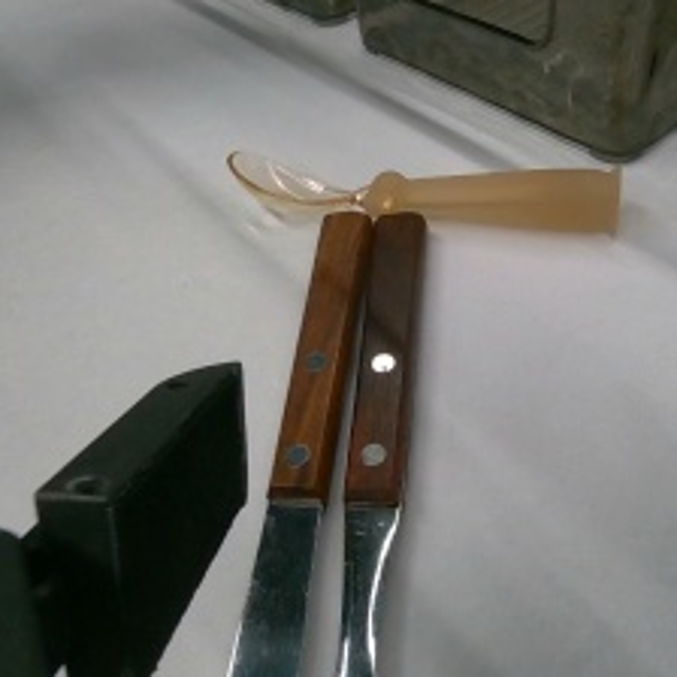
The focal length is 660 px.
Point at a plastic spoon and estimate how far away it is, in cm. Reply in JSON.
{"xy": [448, 191], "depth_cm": 20.7}
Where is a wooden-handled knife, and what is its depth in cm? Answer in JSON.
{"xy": [303, 397], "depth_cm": 16.2}
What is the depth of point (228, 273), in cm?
20.9
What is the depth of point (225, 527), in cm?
9.3
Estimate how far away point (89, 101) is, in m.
0.299
